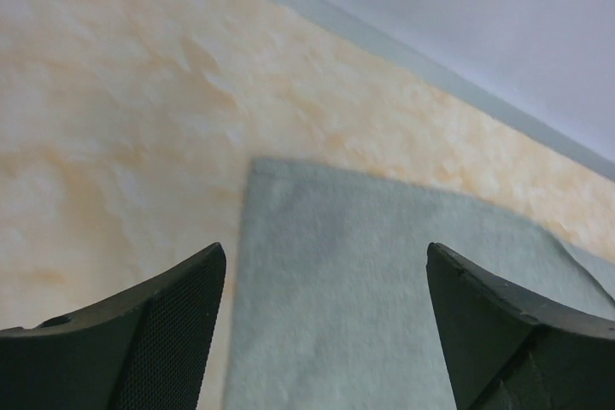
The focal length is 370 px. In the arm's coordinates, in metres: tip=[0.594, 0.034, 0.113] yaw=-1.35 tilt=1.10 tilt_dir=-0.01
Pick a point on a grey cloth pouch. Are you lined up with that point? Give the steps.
Grey cloth pouch: at (336, 346)
Where the gripper would land if it went straight down: (270, 259)
Gap right in the image ≈ 0.045 m
Gap up in the image ≈ -0.054 m
Image right, in the arm's axes = (cos(yaw), sin(yaw)) = (cos(-1.35), sin(-1.35)) = (0.219, -0.976)
Image up, in the arm's axes = (-sin(yaw), cos(yaw)) = (0.976, 0.219)
Move = gap right * image right + gap up * image up = 0.045 * (0.219, -0.976) + (-0.054) * (0.976, 0.219) = (-0.043, -0.056) m
Goal = tip + move = (0.594, 0.034) + (-0.043, -0.056) = (0.551, -0.022) m
Distance to move = sqrt((-0.043)^2 + (-0.056)^2) = 0.071 m
Lined up (within 0.02 m)? 0.071 >= 0.02, so no
